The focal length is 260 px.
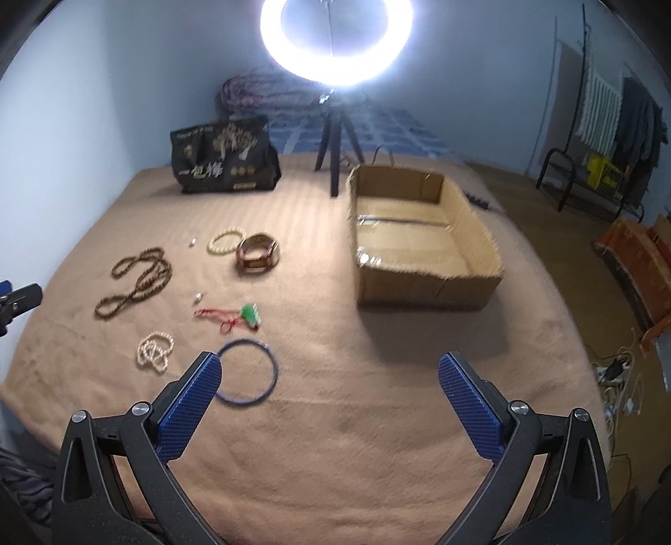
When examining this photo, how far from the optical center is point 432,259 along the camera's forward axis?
330 millimetres

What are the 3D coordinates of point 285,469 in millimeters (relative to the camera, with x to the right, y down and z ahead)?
(-37, 159, 169)

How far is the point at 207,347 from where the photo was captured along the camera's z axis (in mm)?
247

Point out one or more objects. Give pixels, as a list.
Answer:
- blue bangle (248,372)

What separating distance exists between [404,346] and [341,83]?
0.433 m

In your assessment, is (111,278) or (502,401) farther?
(111,278)

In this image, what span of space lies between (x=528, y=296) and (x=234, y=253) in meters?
0.434

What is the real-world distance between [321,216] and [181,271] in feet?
0.769

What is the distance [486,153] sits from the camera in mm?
1530

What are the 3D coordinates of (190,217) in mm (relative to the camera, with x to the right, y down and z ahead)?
(-261, -114, 424)

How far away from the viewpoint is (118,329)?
25.3cm

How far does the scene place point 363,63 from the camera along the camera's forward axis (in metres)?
0.320

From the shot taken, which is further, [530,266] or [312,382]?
[530,266]

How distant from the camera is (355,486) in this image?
15.9cm

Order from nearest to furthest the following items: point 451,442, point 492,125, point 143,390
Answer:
point 451,442, point 143,390, point 492,125

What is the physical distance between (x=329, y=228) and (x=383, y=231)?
80 mm

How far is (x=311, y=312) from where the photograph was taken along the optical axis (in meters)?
0.280

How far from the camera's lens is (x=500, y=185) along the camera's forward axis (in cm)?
135.9
